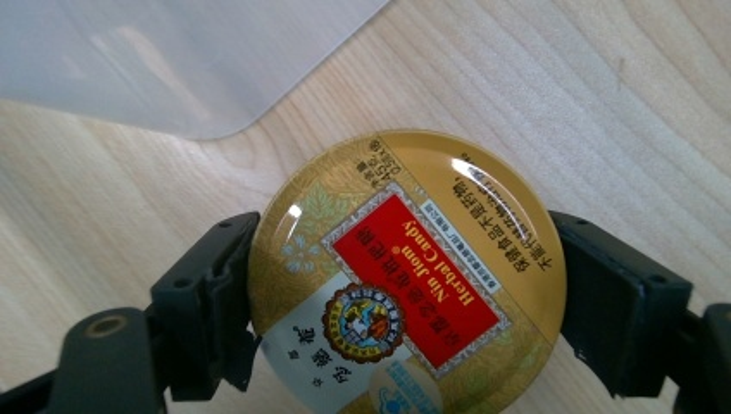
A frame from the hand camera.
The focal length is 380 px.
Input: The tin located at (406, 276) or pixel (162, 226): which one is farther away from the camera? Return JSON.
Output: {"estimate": "pixel (162, 226)"}
